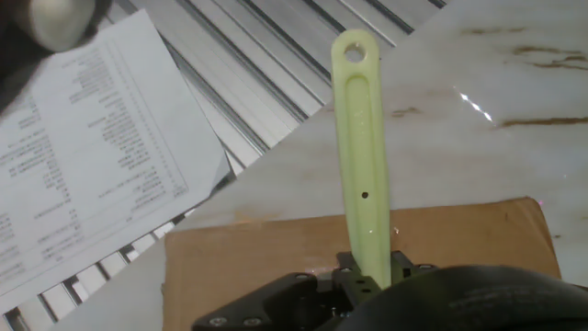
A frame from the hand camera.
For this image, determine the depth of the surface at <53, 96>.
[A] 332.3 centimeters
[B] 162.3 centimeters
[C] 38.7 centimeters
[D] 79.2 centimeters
C
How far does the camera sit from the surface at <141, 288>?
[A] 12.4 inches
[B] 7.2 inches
A
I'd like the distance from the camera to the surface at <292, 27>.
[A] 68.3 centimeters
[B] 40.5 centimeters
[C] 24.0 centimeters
B
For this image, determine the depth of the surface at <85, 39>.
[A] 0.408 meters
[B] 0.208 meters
A
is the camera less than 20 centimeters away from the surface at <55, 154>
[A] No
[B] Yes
A
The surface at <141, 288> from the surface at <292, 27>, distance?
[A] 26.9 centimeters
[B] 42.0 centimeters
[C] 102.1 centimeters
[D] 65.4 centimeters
A
